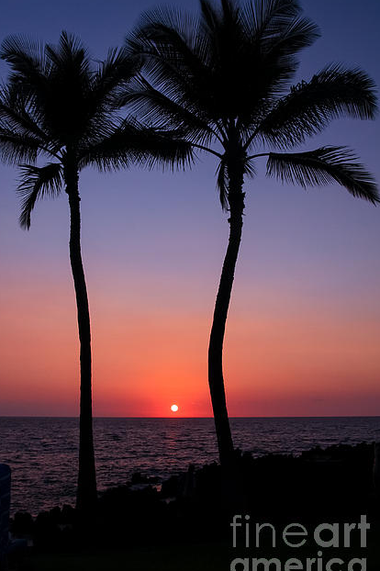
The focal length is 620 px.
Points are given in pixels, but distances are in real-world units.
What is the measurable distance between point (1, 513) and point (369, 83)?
12.9 m

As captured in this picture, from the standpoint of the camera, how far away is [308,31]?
15.6 m

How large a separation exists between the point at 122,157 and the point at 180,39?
11.6 feet

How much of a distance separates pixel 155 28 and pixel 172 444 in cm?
5867

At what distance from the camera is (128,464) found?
4399 cm

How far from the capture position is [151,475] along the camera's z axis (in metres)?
37.4

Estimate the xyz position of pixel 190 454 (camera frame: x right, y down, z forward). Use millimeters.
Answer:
(40, 14735, 53895)

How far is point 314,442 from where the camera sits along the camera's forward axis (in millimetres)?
66613

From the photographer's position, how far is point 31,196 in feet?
60.7

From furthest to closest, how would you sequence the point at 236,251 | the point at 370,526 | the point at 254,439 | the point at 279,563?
the point at 254,439 → the point at 236,251 → the point at 370,526 → the point at 279,563

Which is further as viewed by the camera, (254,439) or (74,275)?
(254,439)

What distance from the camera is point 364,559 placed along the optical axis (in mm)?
9117

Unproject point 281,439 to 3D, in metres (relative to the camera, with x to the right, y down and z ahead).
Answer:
(11.31, 19.05, 76.84)

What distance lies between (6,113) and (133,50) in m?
4.06

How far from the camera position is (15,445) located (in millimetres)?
66686

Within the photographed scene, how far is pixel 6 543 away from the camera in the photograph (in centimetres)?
824

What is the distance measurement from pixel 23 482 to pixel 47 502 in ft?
24.5

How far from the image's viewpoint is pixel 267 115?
15888 millimetres

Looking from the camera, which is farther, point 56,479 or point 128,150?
point 56,479

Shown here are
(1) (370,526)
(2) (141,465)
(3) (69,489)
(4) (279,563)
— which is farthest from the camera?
(2) (141,465)

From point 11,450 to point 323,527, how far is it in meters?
52.6

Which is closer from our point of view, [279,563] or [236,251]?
[279,563]

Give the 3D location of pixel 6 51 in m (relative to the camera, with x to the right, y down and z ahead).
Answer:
(-5.03, -6.41, 17.00)
